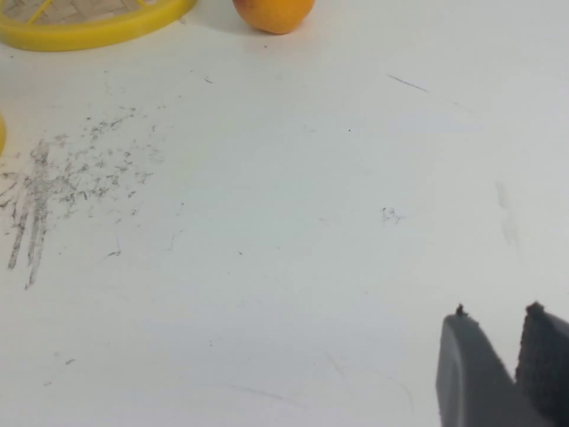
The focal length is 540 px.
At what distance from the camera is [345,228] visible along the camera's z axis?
309 mm

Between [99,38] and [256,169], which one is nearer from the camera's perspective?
[256,169]

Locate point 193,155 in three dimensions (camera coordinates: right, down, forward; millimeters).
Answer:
(-64, -41, 378)

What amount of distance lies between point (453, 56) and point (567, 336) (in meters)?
0.385

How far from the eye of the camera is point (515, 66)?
1.374ft

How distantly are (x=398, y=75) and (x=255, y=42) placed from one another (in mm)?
144

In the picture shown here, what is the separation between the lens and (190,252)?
1.008 feet

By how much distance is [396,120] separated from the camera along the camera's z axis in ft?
1.254

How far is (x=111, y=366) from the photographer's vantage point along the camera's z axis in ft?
0.843

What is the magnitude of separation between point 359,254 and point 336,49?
243 millimetres

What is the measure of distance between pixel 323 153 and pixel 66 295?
0.183 metres

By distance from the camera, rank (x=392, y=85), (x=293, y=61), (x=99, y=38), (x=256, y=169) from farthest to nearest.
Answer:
(x=99, y=38)
(x=293, y=61)
(x=392, y=85)
(x=256, y=169)

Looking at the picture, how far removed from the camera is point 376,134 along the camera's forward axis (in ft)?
1.222

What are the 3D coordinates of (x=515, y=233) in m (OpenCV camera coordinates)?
(0.125, 0.011, 0.292)

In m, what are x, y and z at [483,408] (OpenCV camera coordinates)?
(0.030, 0.029, 0.081)

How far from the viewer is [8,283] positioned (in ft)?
0.999

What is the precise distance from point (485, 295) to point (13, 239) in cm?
27.5

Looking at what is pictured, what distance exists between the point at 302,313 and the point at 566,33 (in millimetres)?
348

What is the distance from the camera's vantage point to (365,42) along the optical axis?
0.474 metres

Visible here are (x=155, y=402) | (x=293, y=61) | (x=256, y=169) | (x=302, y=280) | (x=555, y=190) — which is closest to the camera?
(x=155, y=402)

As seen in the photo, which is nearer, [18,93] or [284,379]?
[284,379]

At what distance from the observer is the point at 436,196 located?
320 mm

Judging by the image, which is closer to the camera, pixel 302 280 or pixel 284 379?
pixel 284 379
